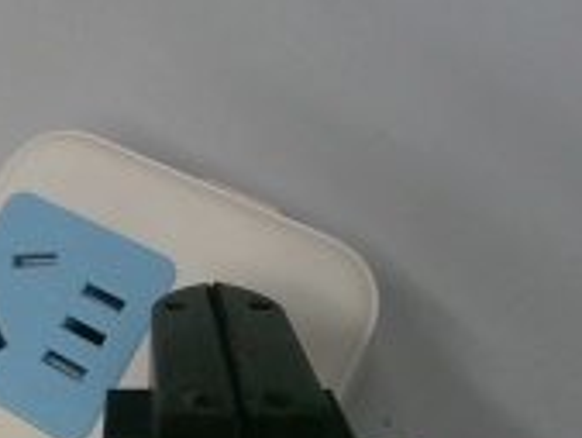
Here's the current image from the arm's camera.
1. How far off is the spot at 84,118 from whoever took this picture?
0.164 m.
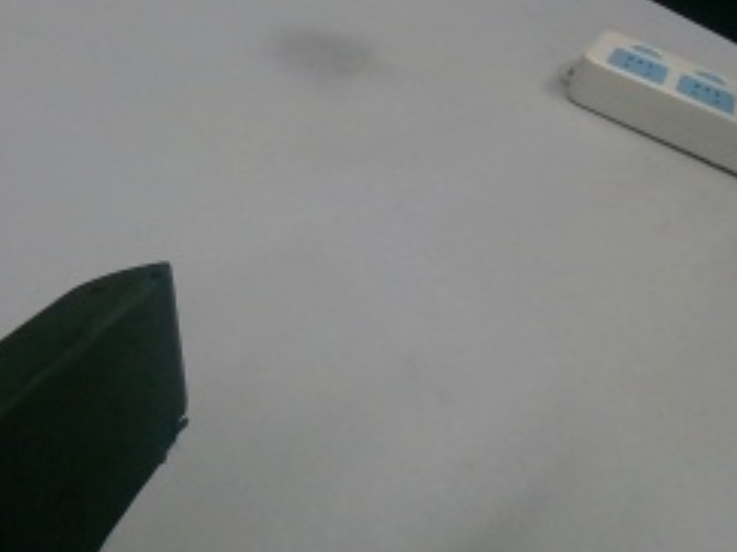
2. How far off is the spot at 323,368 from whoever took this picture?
0.205 m.
